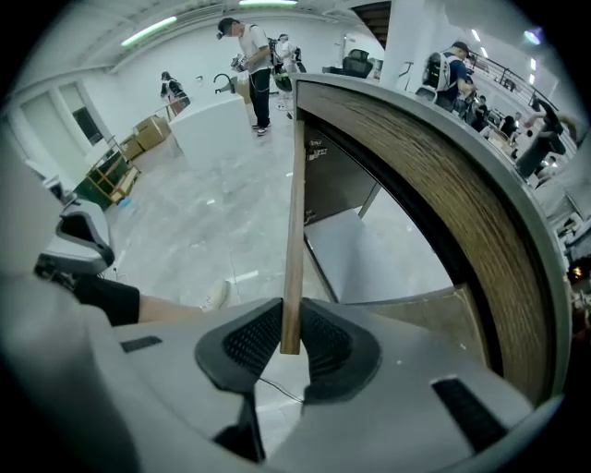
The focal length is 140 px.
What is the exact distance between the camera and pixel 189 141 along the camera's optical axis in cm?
103.9

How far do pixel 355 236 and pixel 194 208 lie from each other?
1211mm

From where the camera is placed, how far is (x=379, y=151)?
0.413 feet

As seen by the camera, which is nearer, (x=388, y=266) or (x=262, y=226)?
(x=388, y=266)

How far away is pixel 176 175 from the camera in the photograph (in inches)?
50.23

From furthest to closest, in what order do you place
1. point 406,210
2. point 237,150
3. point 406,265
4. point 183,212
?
1. point 237,150
2. point 183,212
3. point 406,265
4. point 406,210

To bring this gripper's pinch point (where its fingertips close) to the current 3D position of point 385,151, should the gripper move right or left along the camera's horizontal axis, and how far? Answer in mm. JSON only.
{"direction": "right", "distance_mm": 103}

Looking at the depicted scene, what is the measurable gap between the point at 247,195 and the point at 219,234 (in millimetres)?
385

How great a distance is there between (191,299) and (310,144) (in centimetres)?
96.5

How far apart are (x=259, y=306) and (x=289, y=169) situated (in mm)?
1295

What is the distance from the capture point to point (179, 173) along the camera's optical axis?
1.30m

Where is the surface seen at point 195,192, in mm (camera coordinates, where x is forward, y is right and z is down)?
(1112, -916, -371)

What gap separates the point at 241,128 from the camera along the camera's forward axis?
3.887 ft

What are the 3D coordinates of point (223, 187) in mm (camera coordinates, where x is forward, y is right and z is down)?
(1131, -621, -404)

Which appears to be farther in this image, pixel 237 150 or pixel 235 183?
pixel 237 150

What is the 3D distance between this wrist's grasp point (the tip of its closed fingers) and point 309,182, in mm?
390

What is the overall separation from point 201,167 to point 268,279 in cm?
143.2

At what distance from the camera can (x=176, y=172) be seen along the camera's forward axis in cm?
131.6

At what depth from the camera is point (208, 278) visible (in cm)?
74.2

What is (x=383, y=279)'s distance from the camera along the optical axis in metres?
0.51

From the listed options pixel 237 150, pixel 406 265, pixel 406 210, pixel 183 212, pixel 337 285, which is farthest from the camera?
pixel 237 150

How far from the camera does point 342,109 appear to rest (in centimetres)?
14.2

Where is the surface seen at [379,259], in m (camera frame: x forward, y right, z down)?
(0.552, 0.375, 0.118)

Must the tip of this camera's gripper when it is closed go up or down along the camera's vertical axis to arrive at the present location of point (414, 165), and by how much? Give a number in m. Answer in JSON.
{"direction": "up", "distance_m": 0.114}

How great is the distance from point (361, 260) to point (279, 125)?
87.86 inches

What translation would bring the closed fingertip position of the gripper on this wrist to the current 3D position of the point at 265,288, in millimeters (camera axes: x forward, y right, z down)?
(616, -148, 255)

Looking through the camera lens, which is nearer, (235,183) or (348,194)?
(348,194)
